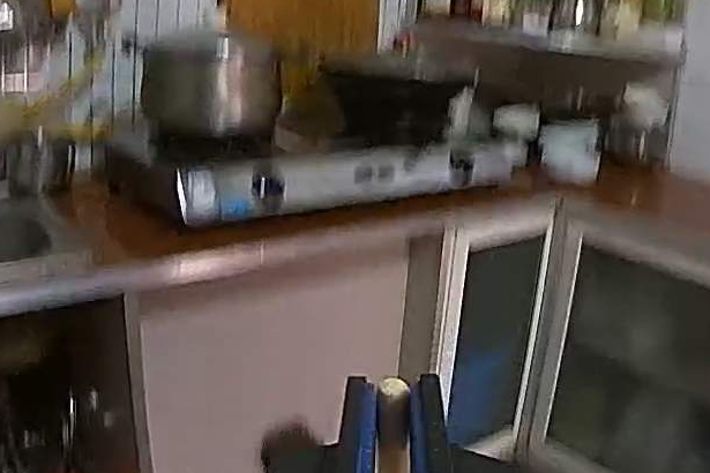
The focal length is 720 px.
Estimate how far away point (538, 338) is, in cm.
152.0
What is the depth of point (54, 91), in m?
1.23
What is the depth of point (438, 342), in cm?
131.8
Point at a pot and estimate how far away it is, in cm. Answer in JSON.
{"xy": [207, 84], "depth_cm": 108.8}
